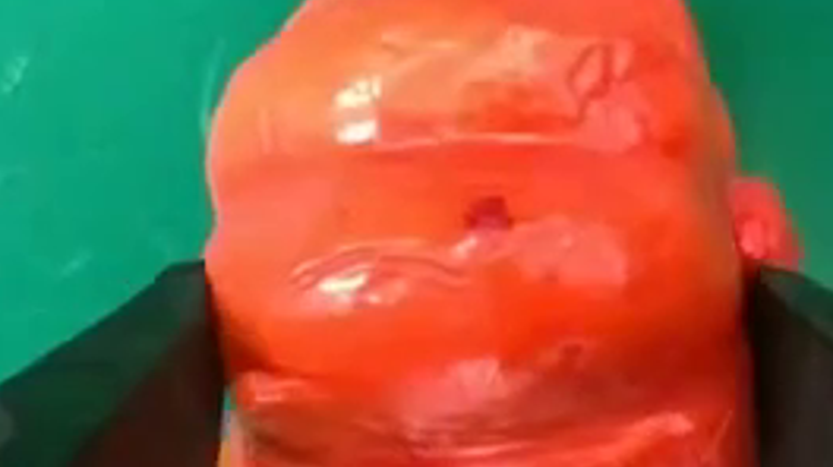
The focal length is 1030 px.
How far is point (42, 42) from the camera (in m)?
0.165
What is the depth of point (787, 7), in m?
0.147
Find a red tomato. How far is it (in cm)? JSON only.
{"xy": [496, 228], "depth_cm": 9.0}
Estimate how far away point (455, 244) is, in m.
0.090
